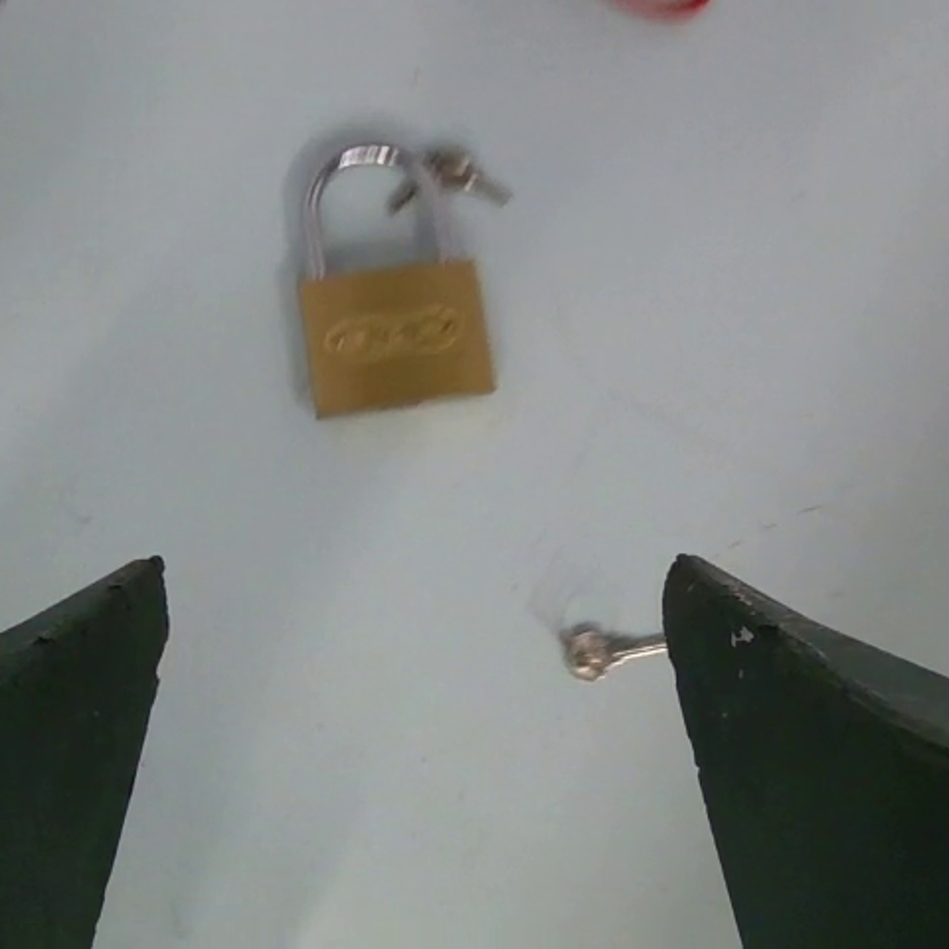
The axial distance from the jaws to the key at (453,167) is 0.22 meters.
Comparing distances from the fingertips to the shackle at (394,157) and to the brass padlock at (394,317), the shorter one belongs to the brass padlock.
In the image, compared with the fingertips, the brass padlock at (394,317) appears higher.
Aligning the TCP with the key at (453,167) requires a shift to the right.
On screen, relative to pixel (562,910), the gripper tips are higher.
